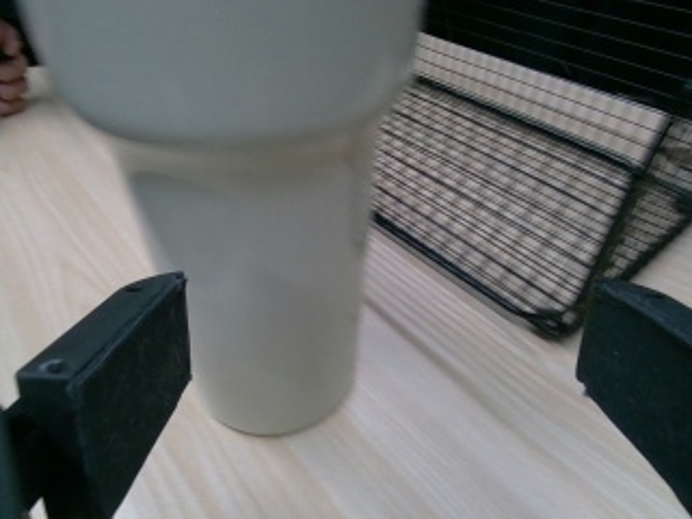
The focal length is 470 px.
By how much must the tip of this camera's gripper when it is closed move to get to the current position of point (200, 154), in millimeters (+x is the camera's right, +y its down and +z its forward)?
(-43, -33, 4)

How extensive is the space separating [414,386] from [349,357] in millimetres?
40

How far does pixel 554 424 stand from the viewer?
21.0cm

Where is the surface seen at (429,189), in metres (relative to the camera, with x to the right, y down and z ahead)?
(0.061, -0.052, 0.347)

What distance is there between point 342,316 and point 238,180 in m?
0.076

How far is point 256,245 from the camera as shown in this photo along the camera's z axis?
0.138 metres

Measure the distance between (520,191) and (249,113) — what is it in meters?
0.282

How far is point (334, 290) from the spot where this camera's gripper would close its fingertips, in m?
0.055

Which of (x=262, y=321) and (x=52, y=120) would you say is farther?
(x=52, y=120)

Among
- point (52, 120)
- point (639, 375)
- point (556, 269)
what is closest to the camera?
point (639, 375)

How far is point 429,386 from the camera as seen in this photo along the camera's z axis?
0.731 feet

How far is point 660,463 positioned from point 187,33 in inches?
4.68

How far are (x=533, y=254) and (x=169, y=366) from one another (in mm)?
257

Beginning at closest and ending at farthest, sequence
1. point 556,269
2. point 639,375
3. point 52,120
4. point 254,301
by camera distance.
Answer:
point 639,375 < point 254,301 < point 556,269 < point 52,120

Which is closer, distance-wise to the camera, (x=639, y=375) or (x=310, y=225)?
(x=639, y=375)

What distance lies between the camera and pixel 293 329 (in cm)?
16.4

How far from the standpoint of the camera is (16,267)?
0.896ft

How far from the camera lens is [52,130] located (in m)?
0.401

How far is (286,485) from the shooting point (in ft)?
0.609

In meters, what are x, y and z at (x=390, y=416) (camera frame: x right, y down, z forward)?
(0.020, 0.070, 0.210)

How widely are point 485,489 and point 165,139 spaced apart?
6.82 inches

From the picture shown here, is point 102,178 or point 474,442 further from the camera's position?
point 102,178

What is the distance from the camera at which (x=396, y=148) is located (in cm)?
38.8

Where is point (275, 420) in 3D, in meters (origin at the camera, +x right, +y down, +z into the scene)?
(-0.029, 0.067, 0.193)

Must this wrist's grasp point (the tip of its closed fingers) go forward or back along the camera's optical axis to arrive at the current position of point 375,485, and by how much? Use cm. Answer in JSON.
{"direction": "forward", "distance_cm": 7.4}

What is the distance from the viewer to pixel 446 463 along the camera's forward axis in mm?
195

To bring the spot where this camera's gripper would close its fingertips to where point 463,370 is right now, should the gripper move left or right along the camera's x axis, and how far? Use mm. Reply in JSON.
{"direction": "right", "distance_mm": 51}
